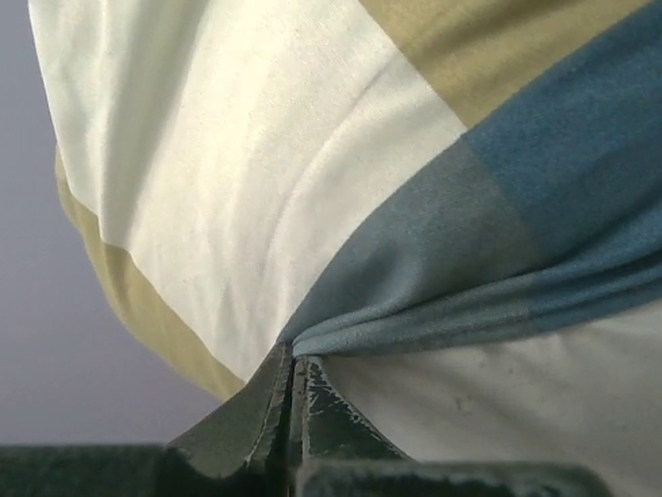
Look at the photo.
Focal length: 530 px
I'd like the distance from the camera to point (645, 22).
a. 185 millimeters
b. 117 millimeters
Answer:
b
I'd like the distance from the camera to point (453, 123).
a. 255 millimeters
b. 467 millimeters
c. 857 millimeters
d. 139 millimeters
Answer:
d
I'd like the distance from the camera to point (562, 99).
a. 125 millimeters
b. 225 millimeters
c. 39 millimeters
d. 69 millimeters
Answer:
a
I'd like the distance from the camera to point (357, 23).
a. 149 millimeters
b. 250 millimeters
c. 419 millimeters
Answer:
a
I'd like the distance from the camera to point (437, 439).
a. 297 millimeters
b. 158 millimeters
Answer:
b
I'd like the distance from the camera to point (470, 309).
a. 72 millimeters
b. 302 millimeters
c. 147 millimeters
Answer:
c
